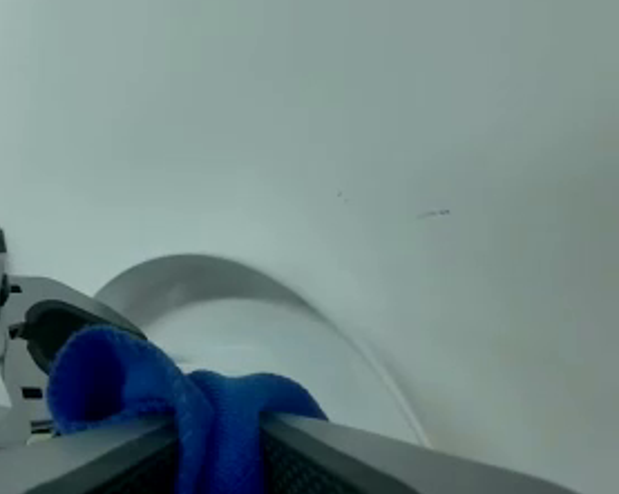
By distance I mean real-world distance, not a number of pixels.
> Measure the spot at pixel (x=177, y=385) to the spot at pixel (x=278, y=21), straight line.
approximately 28.2 cm
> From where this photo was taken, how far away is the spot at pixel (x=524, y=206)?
approximately 23.0 cm
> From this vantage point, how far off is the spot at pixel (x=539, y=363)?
approximately 24.3 cm
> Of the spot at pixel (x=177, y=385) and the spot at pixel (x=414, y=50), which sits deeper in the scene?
the spot at pixel (x=414, y=50)
